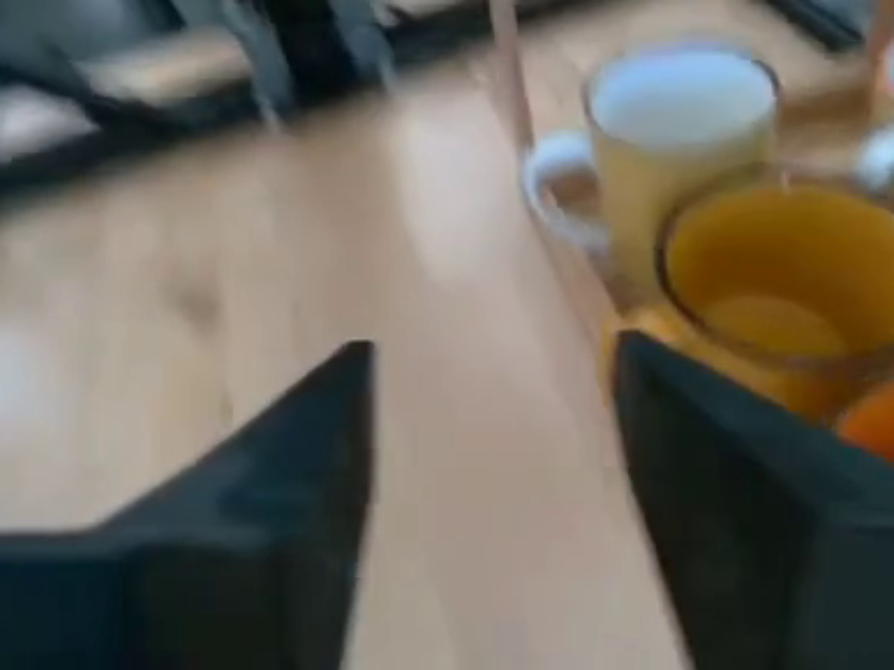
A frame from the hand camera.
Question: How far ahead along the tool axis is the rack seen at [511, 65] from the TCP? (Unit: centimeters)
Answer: Close to 38.4 centimeters.

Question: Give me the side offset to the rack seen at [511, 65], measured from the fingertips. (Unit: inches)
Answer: For the rack seen at [511, 65]: 1.8 inches right.

